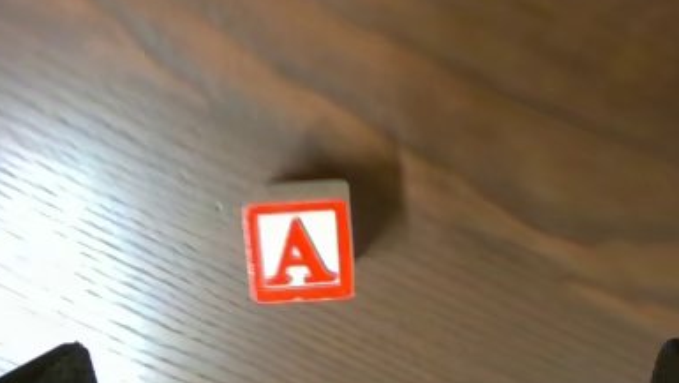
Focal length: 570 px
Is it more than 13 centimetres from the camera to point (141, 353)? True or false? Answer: true
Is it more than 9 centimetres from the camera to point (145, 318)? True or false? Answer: true
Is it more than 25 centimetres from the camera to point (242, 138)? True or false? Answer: false
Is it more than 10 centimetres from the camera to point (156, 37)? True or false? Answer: true
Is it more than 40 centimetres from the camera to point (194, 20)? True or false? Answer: false
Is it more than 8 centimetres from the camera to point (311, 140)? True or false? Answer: true
